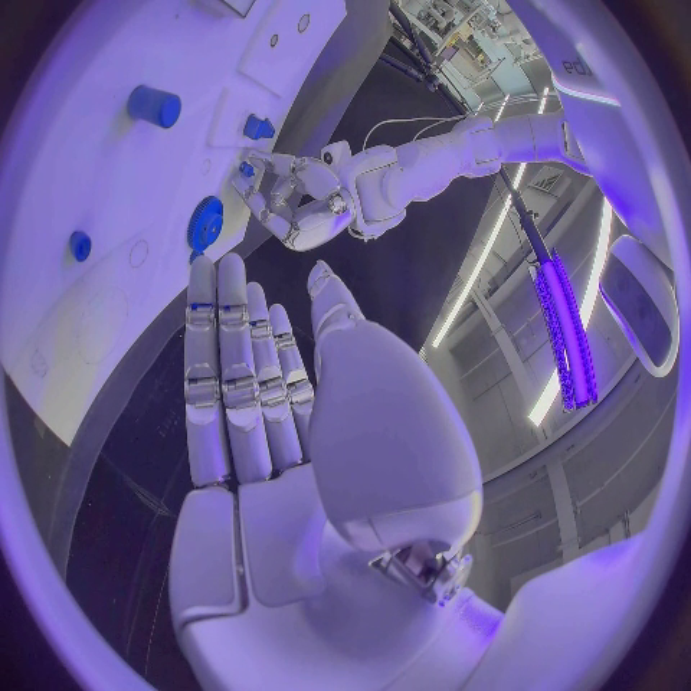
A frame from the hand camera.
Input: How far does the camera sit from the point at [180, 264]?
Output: 193 millimeters
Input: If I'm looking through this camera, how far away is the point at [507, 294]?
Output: 1999 millimeters
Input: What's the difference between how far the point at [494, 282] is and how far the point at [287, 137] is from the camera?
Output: 2036 millimeters
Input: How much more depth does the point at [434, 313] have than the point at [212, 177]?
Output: 904 millimeters
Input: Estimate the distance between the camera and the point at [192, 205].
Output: 162 millimeters
